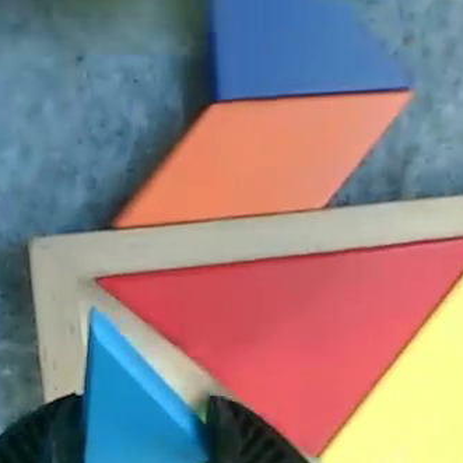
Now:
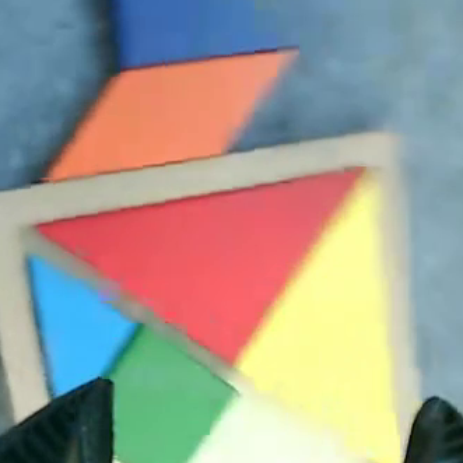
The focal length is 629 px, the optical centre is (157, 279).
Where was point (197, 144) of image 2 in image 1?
[296, 196]
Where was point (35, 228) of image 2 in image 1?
[98, 281]
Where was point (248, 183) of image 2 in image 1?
[350, 245]
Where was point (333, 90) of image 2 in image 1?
[457, 140]
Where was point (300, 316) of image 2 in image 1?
[393, 404]
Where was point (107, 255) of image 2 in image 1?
[177, 318]
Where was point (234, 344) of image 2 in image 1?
[314, 431]
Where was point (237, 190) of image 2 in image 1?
[336, 253]
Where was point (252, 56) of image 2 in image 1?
[371, 96]
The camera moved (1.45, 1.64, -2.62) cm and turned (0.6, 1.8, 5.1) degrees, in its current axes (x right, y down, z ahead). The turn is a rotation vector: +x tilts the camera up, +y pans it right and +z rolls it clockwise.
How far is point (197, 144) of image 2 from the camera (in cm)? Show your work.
Same point in image 1: (296, 196)
Lens distortion: small
With the camera's turn undone = (296, 196) rotated by (-0.6, -1.8, -5.1) degrees = (268, 192)
Shift in x = 268 − 197 = 71 px
Pixels from centre = 268 − 157 = 111 px
Depth = (focal length × move right − pixels from centre × move ahead) ÷ shift = (629 × 1.45 − 111 × (-2.62)) ÷ 71 = (912.05 − (-290.82)) ÷ 71 = 1202.87 ÷ 71 = 16.9 cm
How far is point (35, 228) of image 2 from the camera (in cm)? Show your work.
Same point in image 1: (98, 281)
Lens distortion: small
With the camera's turn undone = (98, 281) rotated by (-0.6, -1.8, -5.1) degrees = (79, 294)
Shift in y = 294 − 228 = 66 px
Pixels from centre = 294 − 279 = 15 px
Depth = (focal length × move down − pixels from centre × move ahead) ÷ shift = (629 × 1.64 − 15 × (-2.62)) ÷ 66 = (1031.56 − (-39.3)) ÷ 66 = 1070.86 ÷ 66 = 16.2 cm
